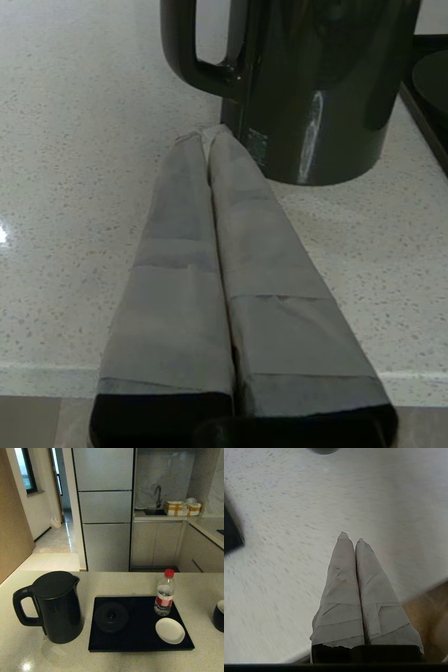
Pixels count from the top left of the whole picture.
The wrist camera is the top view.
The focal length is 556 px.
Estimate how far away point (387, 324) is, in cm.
35.5
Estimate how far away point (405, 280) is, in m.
0.380
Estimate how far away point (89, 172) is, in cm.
48.1
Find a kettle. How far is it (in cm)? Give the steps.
Pixel: (324, 22)
Edges: (161, 27), (415, 27)
Span in the image = 415 - 161 = 254 px
Actual span ≈ 17.2 cm
Depth = focal length * actual span / span in the image = 556 * 17.2 / 254 = 37.7 cm
